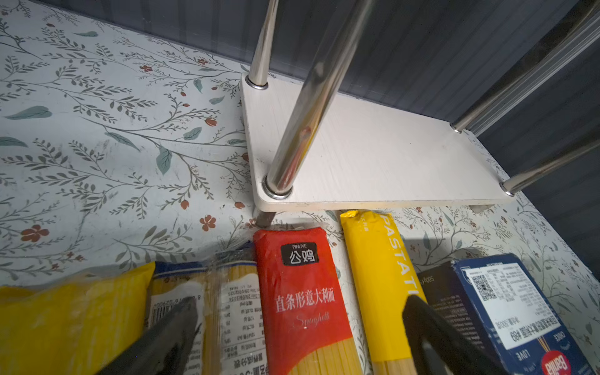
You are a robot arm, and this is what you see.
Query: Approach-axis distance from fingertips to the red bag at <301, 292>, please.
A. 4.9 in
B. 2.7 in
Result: B.
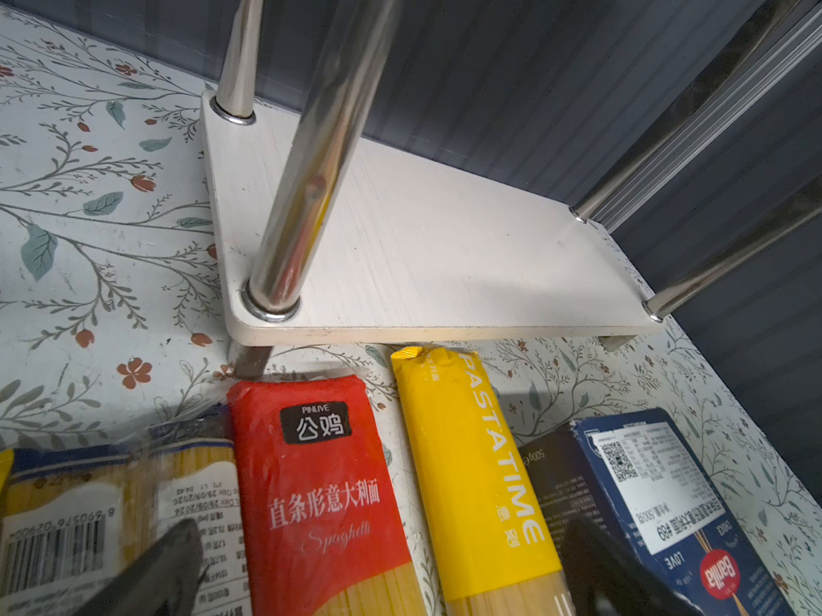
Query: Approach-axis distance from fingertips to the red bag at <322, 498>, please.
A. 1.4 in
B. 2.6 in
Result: B.
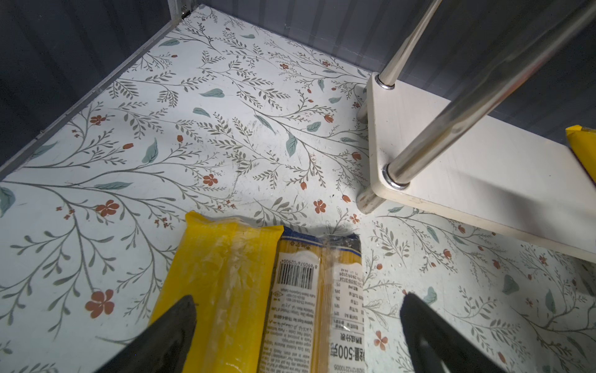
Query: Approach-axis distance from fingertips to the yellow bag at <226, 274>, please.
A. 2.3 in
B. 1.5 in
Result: A.
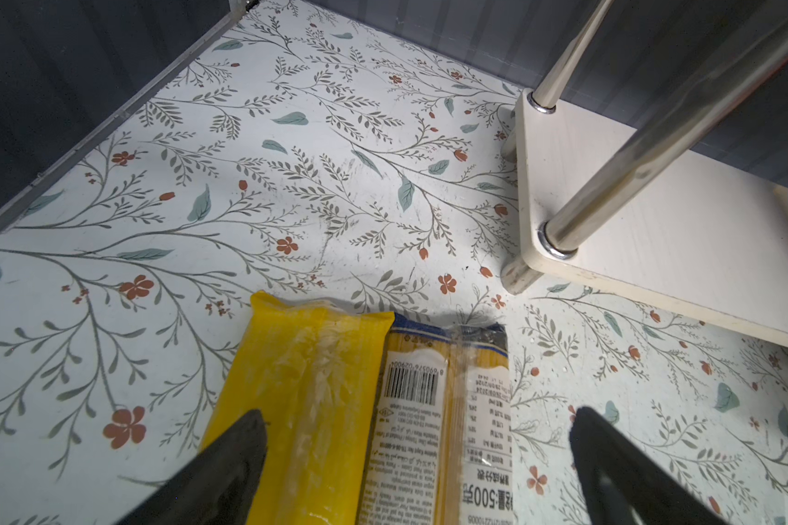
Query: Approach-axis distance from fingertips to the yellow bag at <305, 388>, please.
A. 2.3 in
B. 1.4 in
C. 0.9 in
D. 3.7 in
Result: A.
